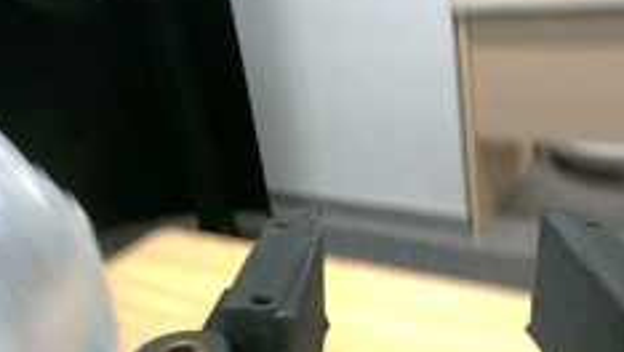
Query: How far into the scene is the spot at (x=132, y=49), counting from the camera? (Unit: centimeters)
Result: 172.3 centimeters
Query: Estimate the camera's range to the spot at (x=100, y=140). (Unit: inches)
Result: 67.2 inches
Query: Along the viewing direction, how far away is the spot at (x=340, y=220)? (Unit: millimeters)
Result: 1998 millimeters
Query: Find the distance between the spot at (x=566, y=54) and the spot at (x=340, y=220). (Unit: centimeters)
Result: 93.1 centimeters
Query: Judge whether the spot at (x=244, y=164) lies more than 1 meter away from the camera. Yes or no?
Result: yes
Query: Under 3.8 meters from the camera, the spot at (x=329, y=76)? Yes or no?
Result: yes
